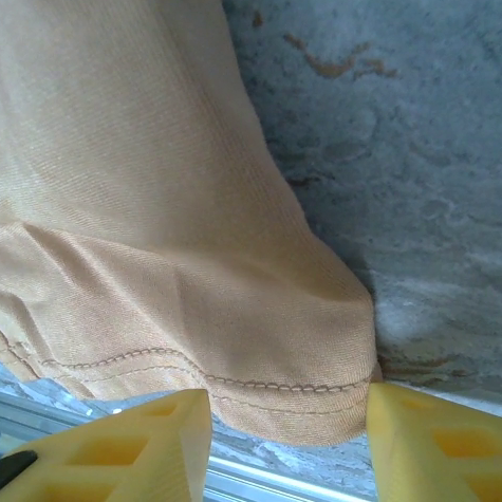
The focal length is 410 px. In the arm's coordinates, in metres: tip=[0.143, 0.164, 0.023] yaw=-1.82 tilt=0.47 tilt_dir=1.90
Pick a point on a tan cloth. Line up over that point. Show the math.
Tan cloth: pixel (64, 81)
Going straight down, the gripper lands at: (288, 405)
Gap right in the image ≈ -0.036 m
Gap up in the image ≈ 0.067 m
Image right, in the arm's axes = (cos(yaw), sin(yaw)) = (cos(-1.82), sin(-1.82)) = (-0.247, -0.969)
Image up, in the arm's axes = (-sin(yaw), cos(yaw)) = (0.969, -0.247)
Move = gap right × image right + gap up × image up = -0.036 × (-0.247, -0.969) + 0.067 × (0.969, -0.247) = (0.074, 0.018) m
New position = tip + move = (0.143, 0.164) + (0.074, 0.018) = (0.217, 0.182) m
Length of the move = √(0.074² + 0.018²) = 0.076 m
Lined up to begin with (within 0.02 m)? 0.076 ≥ 0.02, so no
